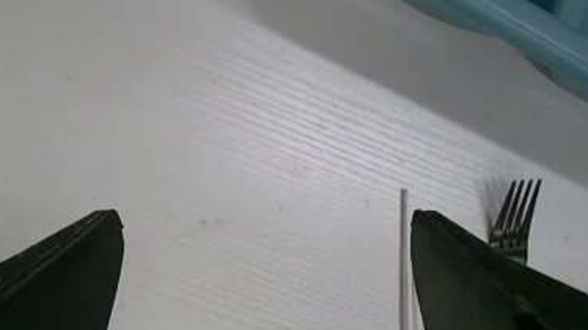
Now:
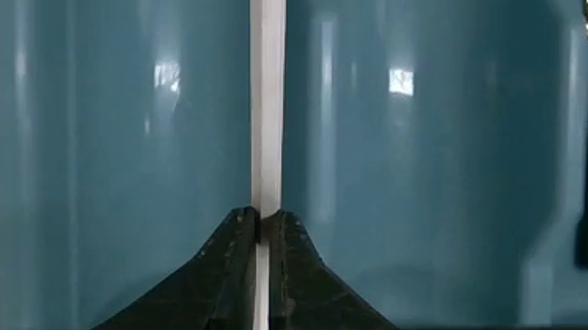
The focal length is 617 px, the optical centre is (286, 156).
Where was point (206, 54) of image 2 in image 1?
out of view
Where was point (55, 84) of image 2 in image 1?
out of view
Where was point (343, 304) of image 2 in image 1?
on the gripper
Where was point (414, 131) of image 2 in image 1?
out of view
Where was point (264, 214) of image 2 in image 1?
on the gripper
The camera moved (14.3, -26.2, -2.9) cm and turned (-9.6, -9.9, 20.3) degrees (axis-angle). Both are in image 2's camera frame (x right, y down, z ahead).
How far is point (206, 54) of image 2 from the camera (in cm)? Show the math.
Same point in image 1: out of view, so can't triangulate
Estimated depth ~ 32.5 cm
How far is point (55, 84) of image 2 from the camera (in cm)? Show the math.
Same point in image 1: out of view, so can't triangulate
Estimated depth ~ 26.4 cm
